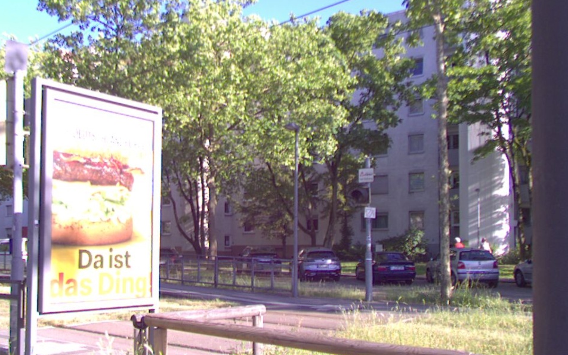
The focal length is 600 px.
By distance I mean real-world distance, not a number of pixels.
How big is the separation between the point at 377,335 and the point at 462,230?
32825mm

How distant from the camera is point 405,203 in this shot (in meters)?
45.8

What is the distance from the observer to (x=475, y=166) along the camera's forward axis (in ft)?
130

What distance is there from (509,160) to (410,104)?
7788mm

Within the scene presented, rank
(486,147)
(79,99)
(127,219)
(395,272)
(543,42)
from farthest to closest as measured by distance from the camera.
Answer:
(486,147)
(395,272)
(127,219)
(79,99)
(543,42)

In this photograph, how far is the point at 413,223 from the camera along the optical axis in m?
45.9

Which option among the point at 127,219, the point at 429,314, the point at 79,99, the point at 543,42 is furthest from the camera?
the point at 429,314

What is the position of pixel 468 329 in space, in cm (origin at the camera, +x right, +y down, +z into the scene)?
(300, 246, 1015)

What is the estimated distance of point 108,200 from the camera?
5309mm

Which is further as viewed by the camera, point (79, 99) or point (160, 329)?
point (160, 329)

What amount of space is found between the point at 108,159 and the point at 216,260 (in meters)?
12.7

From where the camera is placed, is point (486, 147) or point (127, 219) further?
point (486, 147)

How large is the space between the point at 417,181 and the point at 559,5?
44797 mm

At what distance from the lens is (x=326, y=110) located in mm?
27667

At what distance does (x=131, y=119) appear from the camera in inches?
222

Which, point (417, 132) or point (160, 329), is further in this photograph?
point (417, 132)

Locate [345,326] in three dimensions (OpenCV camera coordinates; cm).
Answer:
(106, 256, 1055)

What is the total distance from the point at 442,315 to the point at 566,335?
229 centimetres

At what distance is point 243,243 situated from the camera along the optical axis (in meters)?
52.4

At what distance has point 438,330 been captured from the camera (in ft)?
32.2

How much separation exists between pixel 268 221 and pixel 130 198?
46.0m

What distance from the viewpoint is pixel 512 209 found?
4051 centimetres

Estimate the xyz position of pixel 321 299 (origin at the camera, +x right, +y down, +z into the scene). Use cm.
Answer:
(96, 310, 1563)
